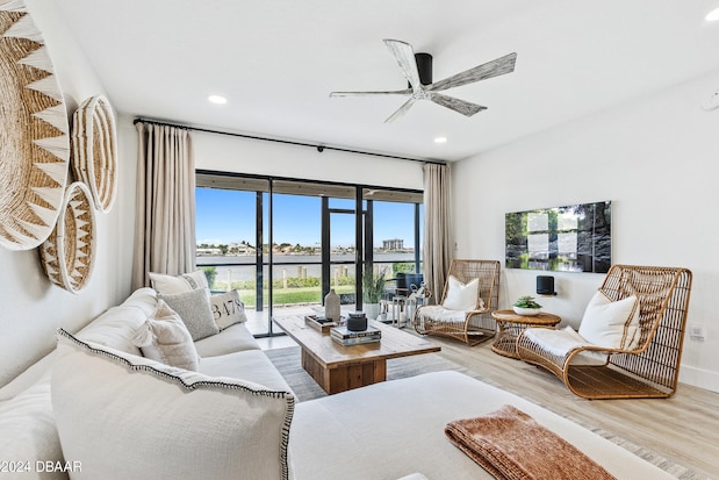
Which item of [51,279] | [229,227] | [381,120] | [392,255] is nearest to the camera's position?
[51,279]

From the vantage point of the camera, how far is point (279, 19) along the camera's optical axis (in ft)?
6.80

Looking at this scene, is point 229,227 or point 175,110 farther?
point 229,227

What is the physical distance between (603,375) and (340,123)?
3557 millimetres

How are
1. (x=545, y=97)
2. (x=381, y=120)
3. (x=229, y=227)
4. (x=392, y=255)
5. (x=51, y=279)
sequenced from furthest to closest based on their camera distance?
(x=392, y=255), (x=229, y=227), (x=381, y=120), (x=545, y=97), (x=51, y=279)

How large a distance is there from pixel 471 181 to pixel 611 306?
277cm

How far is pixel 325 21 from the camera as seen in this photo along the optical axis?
2091 mm

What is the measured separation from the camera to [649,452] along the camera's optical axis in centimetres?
194

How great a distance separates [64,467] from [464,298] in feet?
13.9

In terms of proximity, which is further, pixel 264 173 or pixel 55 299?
pixel 264 173

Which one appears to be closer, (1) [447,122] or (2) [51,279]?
(2) [51,279]

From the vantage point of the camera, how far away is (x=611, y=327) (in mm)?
2844

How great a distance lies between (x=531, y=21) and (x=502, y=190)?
113 inches

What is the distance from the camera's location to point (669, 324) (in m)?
2.81

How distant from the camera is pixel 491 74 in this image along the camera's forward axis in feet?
7.21

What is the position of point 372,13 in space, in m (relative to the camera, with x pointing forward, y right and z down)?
(2.01, 0.07, -1.32)

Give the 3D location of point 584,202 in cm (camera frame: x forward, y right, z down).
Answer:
(370, 242, -40)

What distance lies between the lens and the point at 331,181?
4.77 meters

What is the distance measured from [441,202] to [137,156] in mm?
4048

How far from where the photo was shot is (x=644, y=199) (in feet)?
10.6

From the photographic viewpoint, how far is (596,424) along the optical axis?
7.38ft

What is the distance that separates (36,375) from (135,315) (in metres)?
0.92

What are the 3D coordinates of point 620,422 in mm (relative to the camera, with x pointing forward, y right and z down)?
(2278, 1733, 1209)
